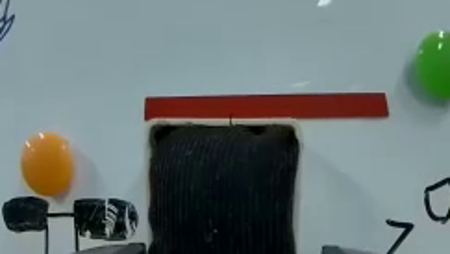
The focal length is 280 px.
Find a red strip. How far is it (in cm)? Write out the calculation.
Pixel: (256, 104)
Endpoints: (145, 107), (386, 105)
Span in the image = sqrt((386 - 145)^2 + (107 - 105)^2) = 241 px
Actual span ≈ 10.6 cm
Depth = focal length * actual span / span in the image = 280 * 10.6 / 241 = 12.3 cm
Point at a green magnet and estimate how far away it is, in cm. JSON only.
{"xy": [441, 58], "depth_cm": 10.3}
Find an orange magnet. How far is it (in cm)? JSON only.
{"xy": [47, 160], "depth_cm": 11.3}
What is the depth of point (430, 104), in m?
0.110
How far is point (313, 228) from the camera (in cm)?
11.0
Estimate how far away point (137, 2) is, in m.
0.125
